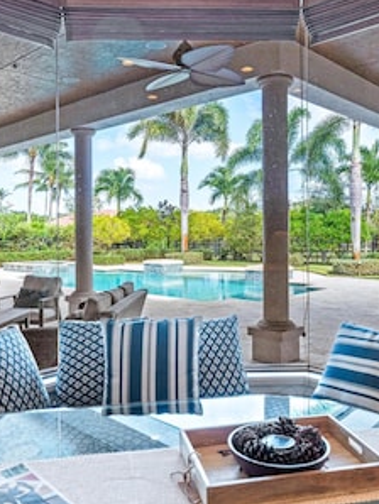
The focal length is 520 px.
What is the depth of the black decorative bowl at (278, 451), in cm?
122.3
